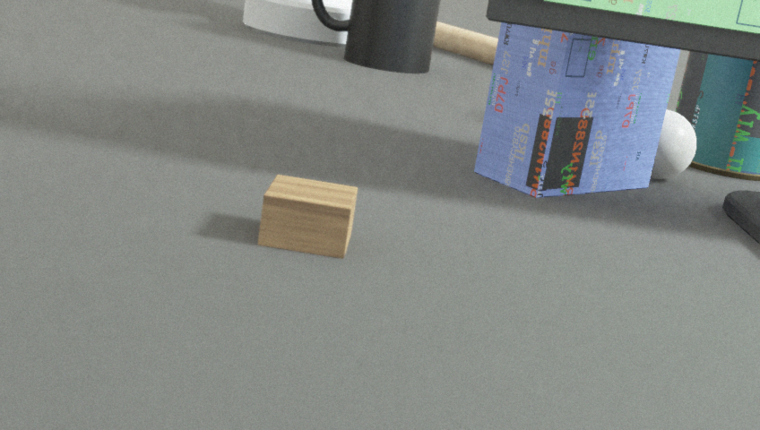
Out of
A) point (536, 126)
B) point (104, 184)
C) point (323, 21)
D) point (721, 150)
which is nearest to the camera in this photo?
point (104, 184)

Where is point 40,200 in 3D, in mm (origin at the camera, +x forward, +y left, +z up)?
(379, 129, 6)

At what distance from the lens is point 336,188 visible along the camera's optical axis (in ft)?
1.254

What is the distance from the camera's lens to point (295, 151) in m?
0.511

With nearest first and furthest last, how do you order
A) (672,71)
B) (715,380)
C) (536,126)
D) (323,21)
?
(715,380)
(536,126)
(672,71)
(323,21)

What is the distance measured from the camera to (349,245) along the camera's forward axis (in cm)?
38.3

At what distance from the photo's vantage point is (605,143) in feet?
1.685

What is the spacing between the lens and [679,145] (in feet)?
1.820

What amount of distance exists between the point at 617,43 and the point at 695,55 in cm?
14.6

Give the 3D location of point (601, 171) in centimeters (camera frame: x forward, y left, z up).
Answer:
(51.9, -11.5, 2.3)

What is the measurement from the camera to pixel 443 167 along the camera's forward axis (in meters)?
0.526

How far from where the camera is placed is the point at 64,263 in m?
0.322

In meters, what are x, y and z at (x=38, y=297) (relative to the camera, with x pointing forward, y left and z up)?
(0.294, 0.100, -0.024)

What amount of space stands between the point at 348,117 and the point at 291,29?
1.033 feet

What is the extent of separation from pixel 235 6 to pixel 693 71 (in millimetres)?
618

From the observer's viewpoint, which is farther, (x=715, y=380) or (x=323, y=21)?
(x=323, y=21)

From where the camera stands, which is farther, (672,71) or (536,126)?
(672,71)

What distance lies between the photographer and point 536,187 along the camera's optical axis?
1.613ft

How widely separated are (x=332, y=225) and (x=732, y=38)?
19.8cm

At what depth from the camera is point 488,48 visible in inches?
36.81

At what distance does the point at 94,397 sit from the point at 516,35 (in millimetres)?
315

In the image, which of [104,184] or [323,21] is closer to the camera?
[104,184]

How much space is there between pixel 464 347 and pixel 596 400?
0.144ft
